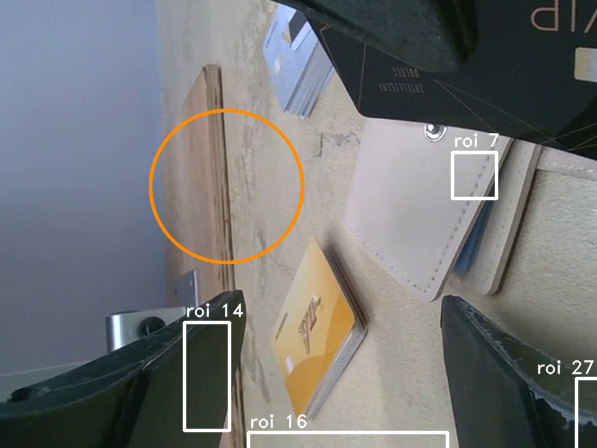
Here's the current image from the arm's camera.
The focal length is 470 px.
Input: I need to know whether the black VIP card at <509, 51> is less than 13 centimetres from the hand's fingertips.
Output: yes
